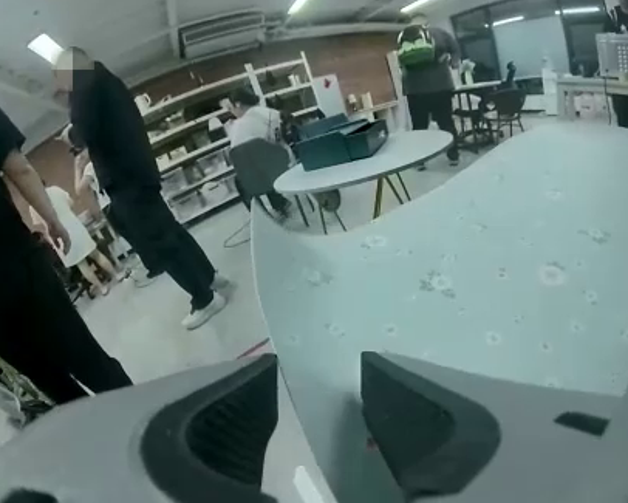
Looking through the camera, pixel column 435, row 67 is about 5.1 feet away.
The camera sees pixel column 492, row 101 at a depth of 5.9 feet.
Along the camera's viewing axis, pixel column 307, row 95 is 12.3 feet out.
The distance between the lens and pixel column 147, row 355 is 4.1 feet.
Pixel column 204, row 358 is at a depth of 3.6 feet.
